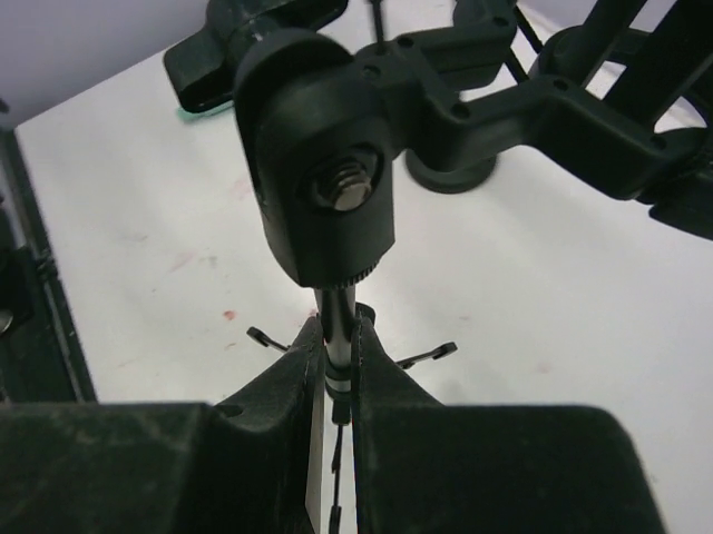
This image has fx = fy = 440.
Which of the surface at (291, 117) and the surface at (186, 215) is the camera farther from? Answer: the surface at (186, 215)
Which of the surface at (302, 193) and the surface at (511, 167) is the camera farther from? Answer: the surface at (511, 167)
Which of the surface at (39, 313) and the surface at (367, 399) is the camera farther from? Answer: the surface at (39, 313)
Range to the surface at (298, 379)? Answer: approximately 9.1cm
Measure the surface at (511, 167) to the surface at (39, 313), straight line. Answer: approximately 57.2cm
how far is the surface at (298, 379) from the surface at (186, 215) in real life Answer: approximately 49.6cm
Taking depth into account, what's the distance between the surface at (367, 399) and the surface at (302, 193)? Answer: approximately 4.5cm
